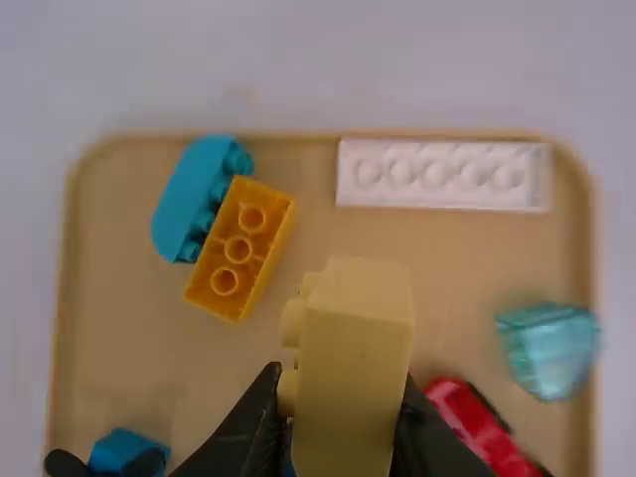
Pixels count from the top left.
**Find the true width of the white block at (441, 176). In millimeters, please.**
31 millimeters

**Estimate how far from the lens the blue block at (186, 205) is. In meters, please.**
0.172 meters

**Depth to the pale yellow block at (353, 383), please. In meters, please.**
0.074 meters

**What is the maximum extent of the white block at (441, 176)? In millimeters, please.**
93 millimeters

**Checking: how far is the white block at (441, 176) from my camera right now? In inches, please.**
7.0 inches

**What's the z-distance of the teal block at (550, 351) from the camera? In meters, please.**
0.154 meters

